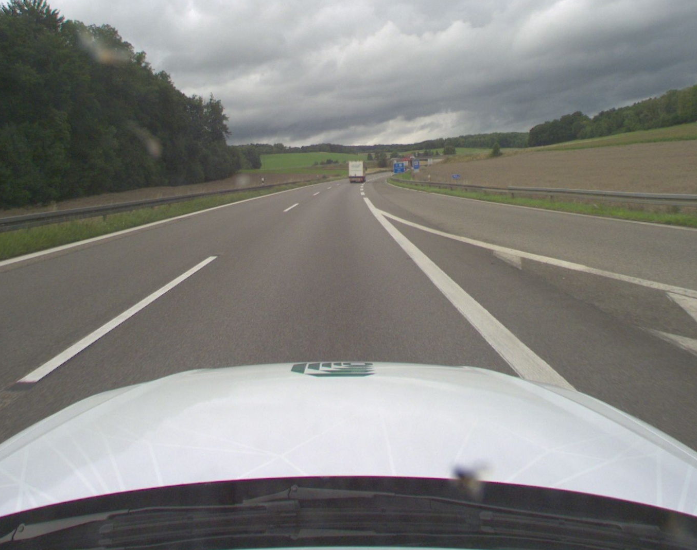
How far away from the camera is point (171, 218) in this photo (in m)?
18.2

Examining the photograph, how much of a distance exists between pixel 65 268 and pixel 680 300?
8.93 metres

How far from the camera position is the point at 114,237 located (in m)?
12.8

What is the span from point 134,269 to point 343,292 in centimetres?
390

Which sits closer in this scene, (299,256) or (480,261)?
(480,261)

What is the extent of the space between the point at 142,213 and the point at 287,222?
5.06 meters

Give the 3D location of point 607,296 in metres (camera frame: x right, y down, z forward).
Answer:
(3.09, 0.21, 6.32)

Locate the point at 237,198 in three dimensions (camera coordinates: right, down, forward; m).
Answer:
(-7.01, -4.73, 30.74)

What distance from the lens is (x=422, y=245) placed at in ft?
35.5

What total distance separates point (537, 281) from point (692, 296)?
1.72 metres

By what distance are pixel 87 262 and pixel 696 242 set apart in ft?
38.9

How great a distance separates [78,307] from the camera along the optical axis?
5.85 meters

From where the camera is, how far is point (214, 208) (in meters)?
24.2

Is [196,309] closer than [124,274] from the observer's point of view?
Yes

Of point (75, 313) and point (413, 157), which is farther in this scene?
point (413, 157)

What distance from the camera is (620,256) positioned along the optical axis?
9.03 meters

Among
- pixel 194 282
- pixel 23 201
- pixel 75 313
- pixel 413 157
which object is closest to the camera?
pixel 75 313

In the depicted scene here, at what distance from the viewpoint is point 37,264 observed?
886cm

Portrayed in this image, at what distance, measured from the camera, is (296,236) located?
41.3ft

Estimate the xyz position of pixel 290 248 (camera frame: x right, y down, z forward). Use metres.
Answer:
(-1.24, -0.58, 10.58)

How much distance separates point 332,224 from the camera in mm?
15478

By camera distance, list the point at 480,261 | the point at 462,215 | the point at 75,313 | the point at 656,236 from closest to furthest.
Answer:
1. the point at 75,313
2. the point at 480,261
3. the point at 656,236
4. the point at 462,215

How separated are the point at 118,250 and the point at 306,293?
582cm
